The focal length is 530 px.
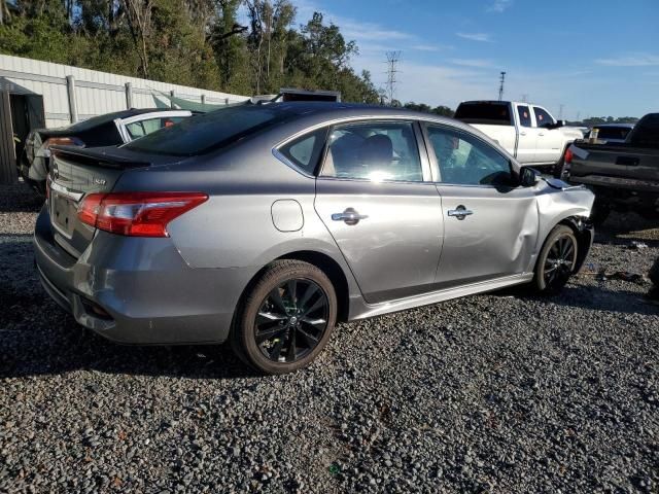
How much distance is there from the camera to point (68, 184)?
3066 millimetres

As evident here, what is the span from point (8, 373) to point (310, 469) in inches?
74.1

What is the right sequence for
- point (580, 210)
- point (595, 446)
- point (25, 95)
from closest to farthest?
point (595, 446), point (580, 210), point (25, 95)

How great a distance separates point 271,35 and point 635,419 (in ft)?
169

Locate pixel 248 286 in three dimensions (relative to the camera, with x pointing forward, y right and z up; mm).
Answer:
(2957, -453, -222)

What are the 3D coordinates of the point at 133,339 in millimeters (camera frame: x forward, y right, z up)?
(2734, -1016, -477)

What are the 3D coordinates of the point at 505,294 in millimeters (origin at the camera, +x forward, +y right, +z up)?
(5023, 1671, -456)

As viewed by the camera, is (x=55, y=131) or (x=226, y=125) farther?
(x=55, y=131)

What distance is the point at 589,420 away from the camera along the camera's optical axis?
2.93m

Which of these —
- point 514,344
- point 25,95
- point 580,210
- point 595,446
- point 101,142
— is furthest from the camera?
point 25,95

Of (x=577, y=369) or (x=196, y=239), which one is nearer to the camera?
(x=196, y=239)

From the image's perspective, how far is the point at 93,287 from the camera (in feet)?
8.79

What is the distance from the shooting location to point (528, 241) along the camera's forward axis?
4516mm

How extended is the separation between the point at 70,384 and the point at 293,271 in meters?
1.40

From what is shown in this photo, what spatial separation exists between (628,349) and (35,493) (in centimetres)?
389

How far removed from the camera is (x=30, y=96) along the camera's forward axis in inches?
457

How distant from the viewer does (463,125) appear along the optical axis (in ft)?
13.6

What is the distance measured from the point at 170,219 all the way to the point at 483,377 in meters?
2.14

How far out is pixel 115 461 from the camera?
236cm

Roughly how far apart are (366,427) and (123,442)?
1.19 meters

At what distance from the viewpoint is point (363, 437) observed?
8.71 feet

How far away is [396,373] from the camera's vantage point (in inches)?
132

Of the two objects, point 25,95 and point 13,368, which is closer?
point 13,368
